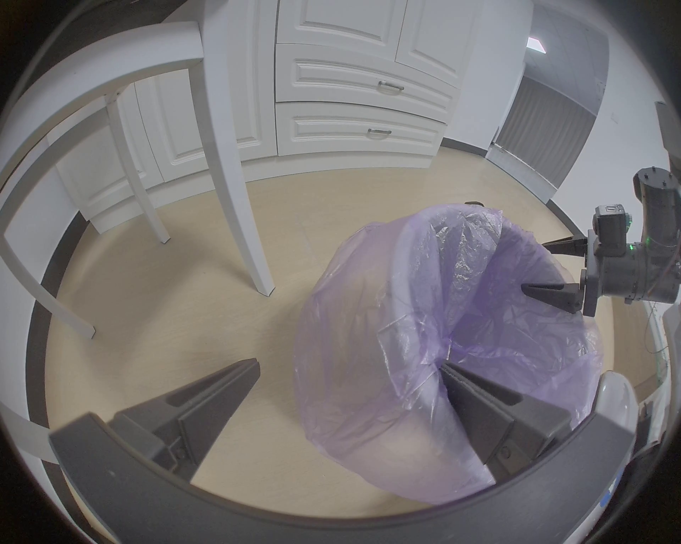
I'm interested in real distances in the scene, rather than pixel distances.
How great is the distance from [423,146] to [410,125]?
152 millimetres

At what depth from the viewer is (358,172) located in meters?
0.712

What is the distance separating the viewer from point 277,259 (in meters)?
0.397

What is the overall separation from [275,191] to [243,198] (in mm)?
440

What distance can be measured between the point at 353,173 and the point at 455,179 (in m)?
0.643

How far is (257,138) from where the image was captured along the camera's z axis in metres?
0.479

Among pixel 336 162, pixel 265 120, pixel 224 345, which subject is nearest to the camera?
pixel 224 345

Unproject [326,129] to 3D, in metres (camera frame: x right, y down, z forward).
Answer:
(-0.046, -0.505, 0.543)

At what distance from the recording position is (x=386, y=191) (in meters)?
0.639

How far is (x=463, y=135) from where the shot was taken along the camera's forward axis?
1.327 metres

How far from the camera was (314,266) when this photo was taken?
39.7 cm

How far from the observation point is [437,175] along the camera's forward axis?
0.847 m

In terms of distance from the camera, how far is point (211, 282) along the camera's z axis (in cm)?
34.1

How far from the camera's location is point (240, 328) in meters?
0.296

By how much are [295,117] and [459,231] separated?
0.619m

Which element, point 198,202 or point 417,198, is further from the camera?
point 417,198

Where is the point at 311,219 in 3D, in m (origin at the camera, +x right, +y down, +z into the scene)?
(-0.077, -0.149, 0.493)

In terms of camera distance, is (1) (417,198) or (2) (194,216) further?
(1) (417,198)

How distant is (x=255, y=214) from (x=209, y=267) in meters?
0.202

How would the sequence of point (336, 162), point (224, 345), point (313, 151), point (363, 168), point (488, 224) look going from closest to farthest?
point (488, 224)
point (224, 345)
point (313, 151)
point (336, 162)
point (363, 168)

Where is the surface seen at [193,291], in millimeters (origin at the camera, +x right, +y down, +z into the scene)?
(-308, 38, 322)

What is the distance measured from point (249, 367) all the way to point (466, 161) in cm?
191.3
